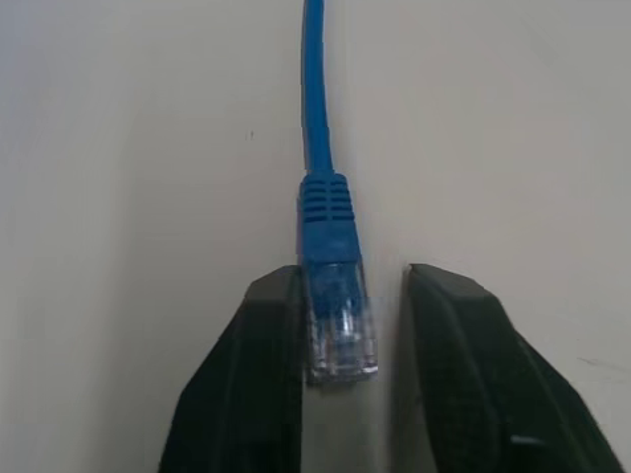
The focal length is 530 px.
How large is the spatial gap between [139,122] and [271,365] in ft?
0.264

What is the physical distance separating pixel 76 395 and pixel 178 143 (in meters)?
0.058

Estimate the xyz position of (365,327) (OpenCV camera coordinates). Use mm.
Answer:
(9, 16, 92)

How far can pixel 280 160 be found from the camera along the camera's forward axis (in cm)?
11.6

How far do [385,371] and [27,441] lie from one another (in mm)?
66

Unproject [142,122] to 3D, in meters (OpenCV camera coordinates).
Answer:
(-0.042, -0.027, 0.125)

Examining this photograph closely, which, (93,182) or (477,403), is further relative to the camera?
(93,182)

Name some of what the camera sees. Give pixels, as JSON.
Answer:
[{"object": "clear plug", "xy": [333, 305]}]

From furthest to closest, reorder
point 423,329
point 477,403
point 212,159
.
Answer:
1. point 212,159
2. point 423,329
3. point 477,403

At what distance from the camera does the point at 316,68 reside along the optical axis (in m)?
0.124

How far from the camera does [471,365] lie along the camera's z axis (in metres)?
0.067

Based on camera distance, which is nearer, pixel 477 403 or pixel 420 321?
pixel 477 403

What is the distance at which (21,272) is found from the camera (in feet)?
0.360

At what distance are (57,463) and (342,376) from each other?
54mm

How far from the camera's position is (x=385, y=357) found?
0.096m

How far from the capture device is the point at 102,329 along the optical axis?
0.339ft

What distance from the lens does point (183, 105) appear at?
126mm

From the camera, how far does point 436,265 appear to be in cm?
10.3
